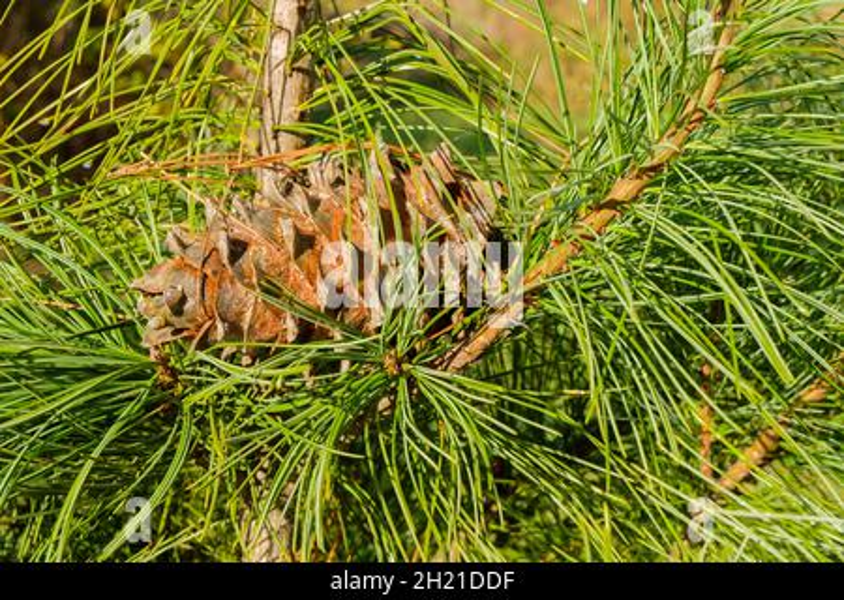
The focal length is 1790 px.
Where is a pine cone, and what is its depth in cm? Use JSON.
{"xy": [301, 246], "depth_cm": 61.9}
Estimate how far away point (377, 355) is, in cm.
63.5
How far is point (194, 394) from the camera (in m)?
0.639
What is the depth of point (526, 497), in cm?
79.3
